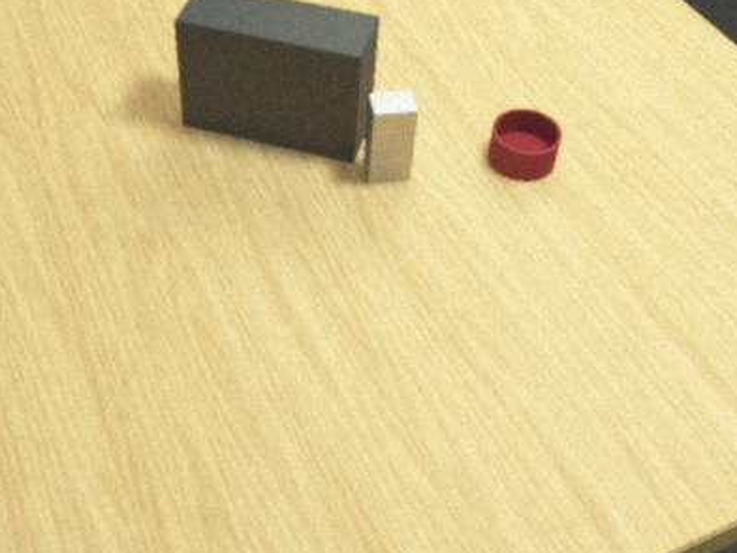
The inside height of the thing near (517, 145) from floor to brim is 2.0 cm.
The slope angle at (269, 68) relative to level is 90 deg.
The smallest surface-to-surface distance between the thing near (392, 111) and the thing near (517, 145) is 5.7 cm.
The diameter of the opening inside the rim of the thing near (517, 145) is 4.2 cm.
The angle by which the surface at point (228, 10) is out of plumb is 90 deg.
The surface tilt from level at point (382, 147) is 90 deg.
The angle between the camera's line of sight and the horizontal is 49 deg.
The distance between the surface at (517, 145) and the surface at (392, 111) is 11.3 cm.
